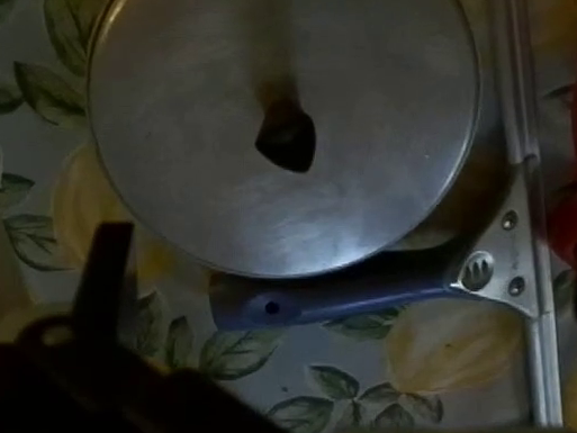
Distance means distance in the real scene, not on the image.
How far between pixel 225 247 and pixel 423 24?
0.12 m

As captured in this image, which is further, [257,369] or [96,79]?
[257,369]

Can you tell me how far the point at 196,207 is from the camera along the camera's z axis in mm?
344

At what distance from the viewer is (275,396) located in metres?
0.48

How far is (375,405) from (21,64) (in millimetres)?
271

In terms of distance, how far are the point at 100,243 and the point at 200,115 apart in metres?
0.19

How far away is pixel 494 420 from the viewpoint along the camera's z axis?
0.49m

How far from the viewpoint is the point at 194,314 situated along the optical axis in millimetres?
448

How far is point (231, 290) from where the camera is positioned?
413 millimetres

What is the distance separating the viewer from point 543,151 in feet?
1.35

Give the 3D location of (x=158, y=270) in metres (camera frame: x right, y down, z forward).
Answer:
(-0.069, 0.028, 0.434)

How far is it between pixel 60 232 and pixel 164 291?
2.52 inches

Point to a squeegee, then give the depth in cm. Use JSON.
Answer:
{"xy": [515, 261], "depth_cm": 42.1}

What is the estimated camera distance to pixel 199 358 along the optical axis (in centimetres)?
46.1

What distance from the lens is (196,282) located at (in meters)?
0.44

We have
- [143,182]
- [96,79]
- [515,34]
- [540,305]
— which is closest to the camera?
[96,79]

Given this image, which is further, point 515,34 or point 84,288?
point 515,34

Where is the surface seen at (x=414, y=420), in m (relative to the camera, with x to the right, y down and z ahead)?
(0.070, 0.115, 0.490)
